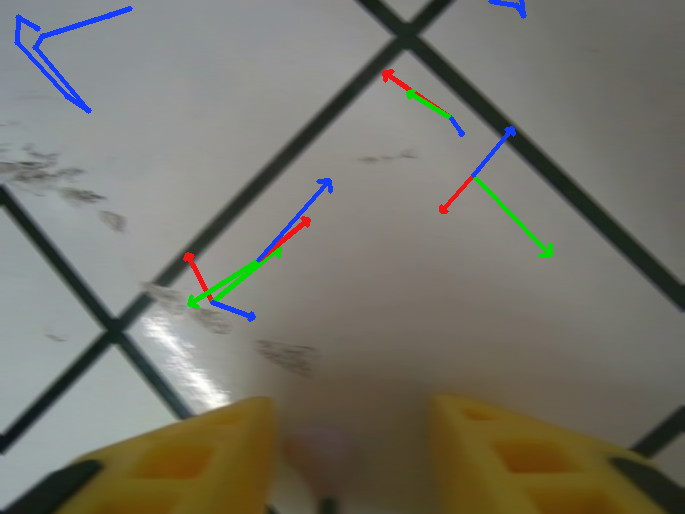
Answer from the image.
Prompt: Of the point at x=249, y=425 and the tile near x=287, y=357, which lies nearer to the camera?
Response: Of the point at x=249, y=425 and the tile near x=287, y=357, nearest the camera position is the point at x=249, y=425.

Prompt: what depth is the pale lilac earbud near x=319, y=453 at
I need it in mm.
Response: In camera coordinates, the pale lilac earbud near x=319, y=453 has a depth of 97 mm.

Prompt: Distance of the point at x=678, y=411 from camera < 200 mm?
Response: yes

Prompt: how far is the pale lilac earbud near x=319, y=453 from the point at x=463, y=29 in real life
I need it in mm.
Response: The segment joining the point at x=463, y=29 and the pale lilac earbud near x=319, y=453 has a length of 102 mm.

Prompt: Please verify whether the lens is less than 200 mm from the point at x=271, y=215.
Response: yes

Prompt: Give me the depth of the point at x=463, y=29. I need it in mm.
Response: The image puts the point at x=463, y=29 at a depth of 95 mm.

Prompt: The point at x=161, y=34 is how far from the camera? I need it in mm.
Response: From where the picture was taken, the point at x=161, y=34 is about 105 mm away.

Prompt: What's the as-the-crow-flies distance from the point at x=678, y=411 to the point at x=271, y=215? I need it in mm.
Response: Measured point to point, the point at x=678, y=411 and the point at x=271, y=215 are 97 mm apart.

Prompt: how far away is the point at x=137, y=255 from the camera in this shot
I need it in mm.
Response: The point at x=137, y=255 appears at a camera distance of 105 mm.

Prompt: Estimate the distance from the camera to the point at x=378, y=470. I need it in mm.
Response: The camera is separated from the point at x=378, y=470 by 95 mm.

